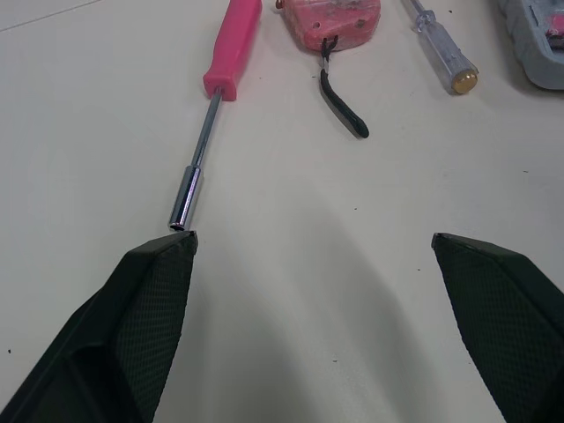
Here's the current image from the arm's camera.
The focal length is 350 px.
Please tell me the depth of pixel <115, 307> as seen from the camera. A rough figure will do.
6 cm
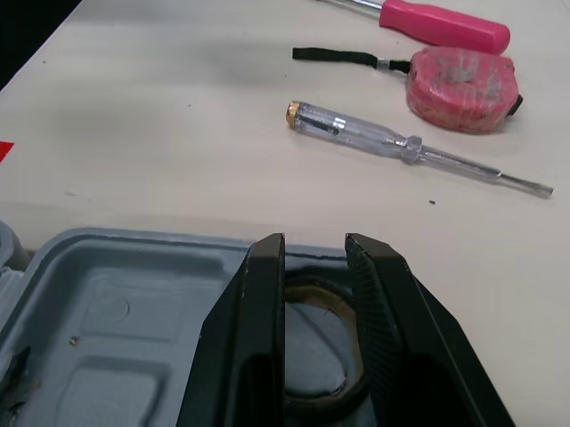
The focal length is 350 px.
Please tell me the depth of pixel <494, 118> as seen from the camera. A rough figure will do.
17 cm
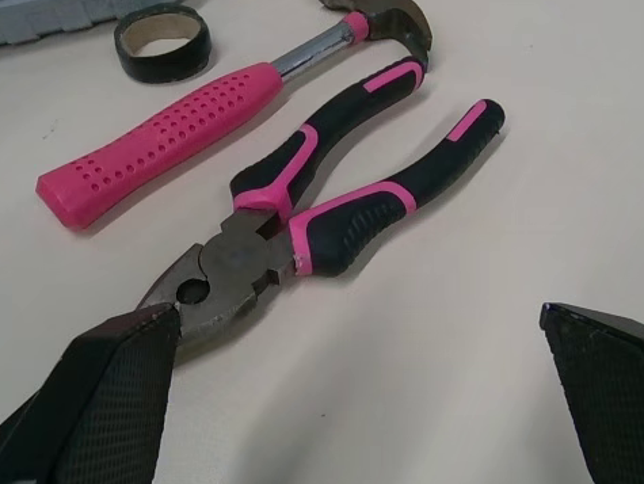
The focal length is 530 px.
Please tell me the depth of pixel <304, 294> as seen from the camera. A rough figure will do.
15 cm
